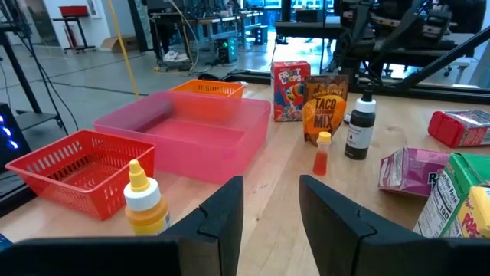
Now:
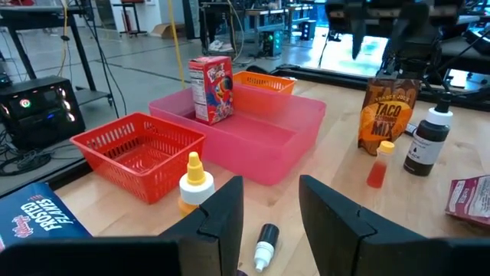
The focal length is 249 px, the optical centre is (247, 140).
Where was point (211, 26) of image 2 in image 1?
[164, 37]
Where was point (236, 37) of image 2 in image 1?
[191, 46]
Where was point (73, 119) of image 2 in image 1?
[16, 147]
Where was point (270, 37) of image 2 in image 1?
[225, 44]
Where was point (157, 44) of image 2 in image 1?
[107, 59]
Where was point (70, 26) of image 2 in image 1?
[3, 45]
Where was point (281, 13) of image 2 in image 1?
[233, 20]
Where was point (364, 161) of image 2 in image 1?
[309, 152]
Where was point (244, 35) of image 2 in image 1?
[199, 44]
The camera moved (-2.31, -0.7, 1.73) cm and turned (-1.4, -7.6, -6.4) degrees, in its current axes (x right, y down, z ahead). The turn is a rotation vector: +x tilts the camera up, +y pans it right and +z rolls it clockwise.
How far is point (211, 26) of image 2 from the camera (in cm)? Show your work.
Same point in image 1: (164, 37)
Lens distortion: small
Without the rotation = (164, 37) rotated by (1.4, 7.6, 6.4) degrees = (211, 27)
Shift in y = 27 - 26 = 1 px, too small to triangulate
Depth ~ 467.5 cm
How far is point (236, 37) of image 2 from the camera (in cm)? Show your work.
Same point in image 1: (191, 46)
Lens distortion: small
Without the rotation = (191, 46) rotated by (1.4, 7.6, 6.4) degrees = (235, 37)
Shift in x = 235 - 236 = -1 px, too small to triangulate
Depth ~ 465.7 cm
